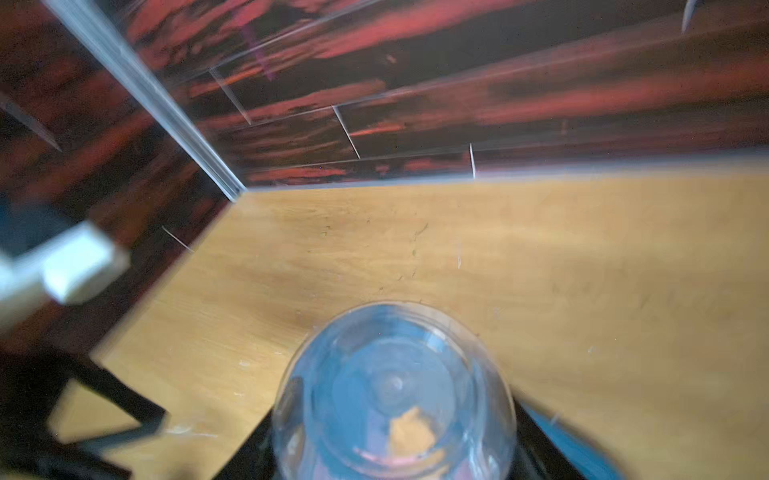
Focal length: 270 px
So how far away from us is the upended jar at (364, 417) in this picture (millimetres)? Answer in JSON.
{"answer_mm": 74}
